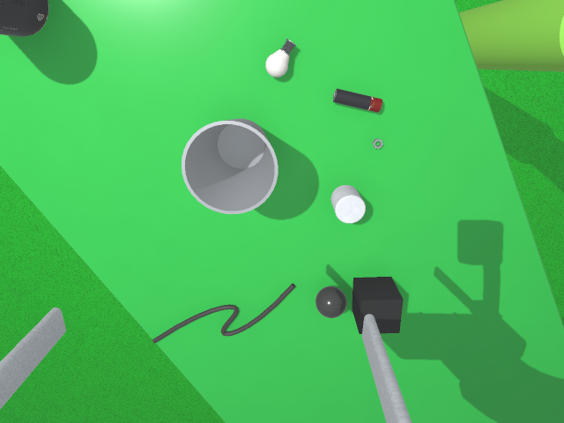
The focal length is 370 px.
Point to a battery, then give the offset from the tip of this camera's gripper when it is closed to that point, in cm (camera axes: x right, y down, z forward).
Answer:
(357, 100), offset (10.4, -15.6, 24.7)

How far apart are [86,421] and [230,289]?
1.640m

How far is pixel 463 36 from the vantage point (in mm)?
372

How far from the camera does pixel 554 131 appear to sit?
1160 mm

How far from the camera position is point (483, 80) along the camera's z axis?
1102mm

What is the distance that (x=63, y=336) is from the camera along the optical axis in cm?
145.9

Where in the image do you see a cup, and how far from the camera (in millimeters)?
(230, 166), 416 millimeters

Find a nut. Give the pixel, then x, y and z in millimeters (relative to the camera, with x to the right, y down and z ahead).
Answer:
[379,145], at (109, -74, 411)

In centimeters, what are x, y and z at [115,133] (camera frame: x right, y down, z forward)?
(-18.6, -8.7, 40.7)

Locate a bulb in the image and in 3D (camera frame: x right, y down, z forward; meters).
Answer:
(279, 60), at (-0.002, -0.149, 0.359)

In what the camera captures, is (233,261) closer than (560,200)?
Yes

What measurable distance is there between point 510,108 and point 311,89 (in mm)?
1023

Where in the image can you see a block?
(377, 303)

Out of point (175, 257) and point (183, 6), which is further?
point (175, 257)

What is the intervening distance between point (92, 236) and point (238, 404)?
33.3 centimetres

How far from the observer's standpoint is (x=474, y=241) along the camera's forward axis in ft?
1.507

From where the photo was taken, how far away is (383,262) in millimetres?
470

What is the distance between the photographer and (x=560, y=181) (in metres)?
1.223

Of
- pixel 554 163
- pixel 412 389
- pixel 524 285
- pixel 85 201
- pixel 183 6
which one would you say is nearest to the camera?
pixel 183 6

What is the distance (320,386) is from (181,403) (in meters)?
1.296

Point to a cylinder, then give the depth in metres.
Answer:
(348, 204), 0.399 metres

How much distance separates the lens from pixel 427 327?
0.510m

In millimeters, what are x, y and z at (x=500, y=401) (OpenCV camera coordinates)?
(336, 293, 564)
